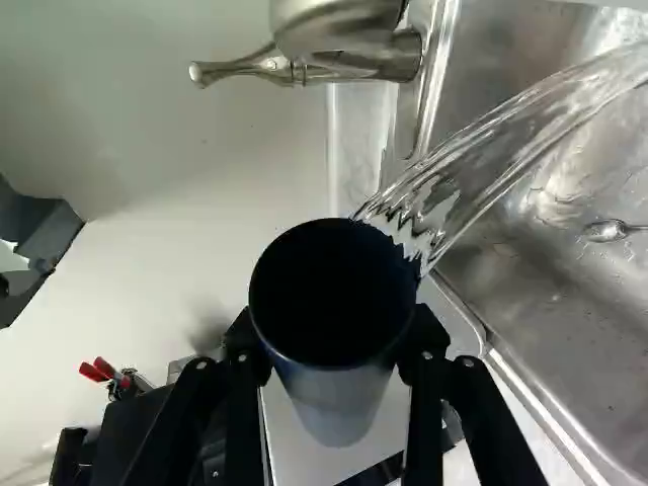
**Question:** The surface at (193, 148) is how far from the camera? A rough figure will do.
**Answer:** Roughly 0.38m.

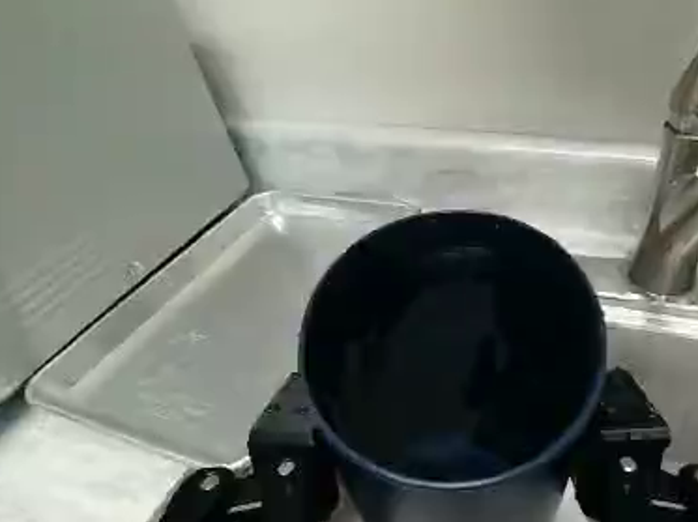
**Question:** The surface at (624, 163) is how far from the camera? A rough figure will do.
**Answer:** Roughly 0.39m.

